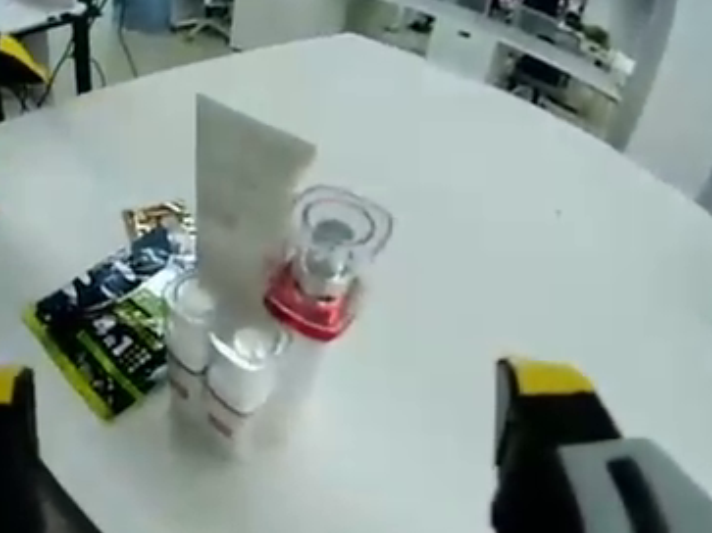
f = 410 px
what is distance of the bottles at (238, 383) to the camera around 16.2 cm
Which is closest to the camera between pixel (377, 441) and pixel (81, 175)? pixel (377, 441)
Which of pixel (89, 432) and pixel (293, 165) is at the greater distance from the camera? pixel (89, 432)
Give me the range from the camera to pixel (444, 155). around 59.6 cm
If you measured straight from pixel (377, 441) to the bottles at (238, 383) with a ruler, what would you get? around 13.8 cm
